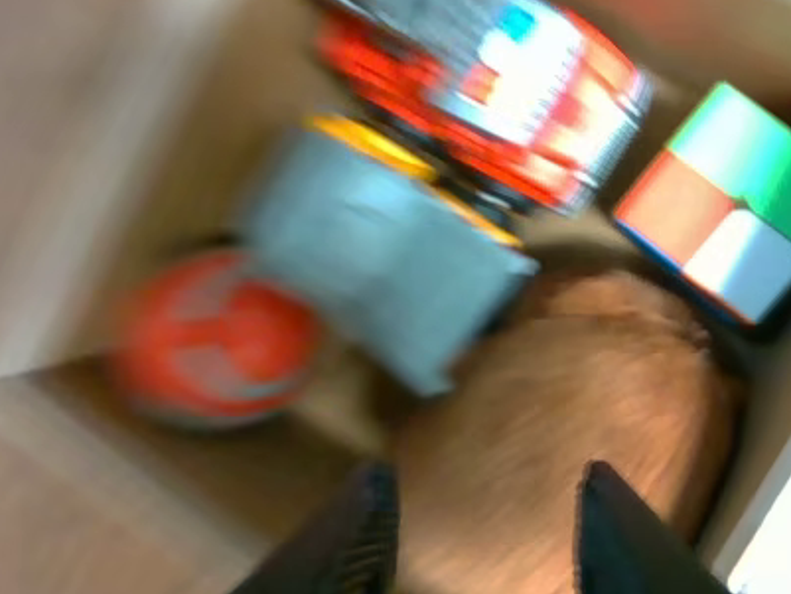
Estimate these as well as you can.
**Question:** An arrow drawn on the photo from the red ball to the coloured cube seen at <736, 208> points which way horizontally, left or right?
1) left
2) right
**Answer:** 2

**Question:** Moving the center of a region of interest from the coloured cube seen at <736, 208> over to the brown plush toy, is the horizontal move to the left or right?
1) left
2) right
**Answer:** 1

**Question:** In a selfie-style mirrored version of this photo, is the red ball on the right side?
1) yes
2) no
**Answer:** 1

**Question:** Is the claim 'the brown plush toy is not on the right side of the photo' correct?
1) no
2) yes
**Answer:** 1

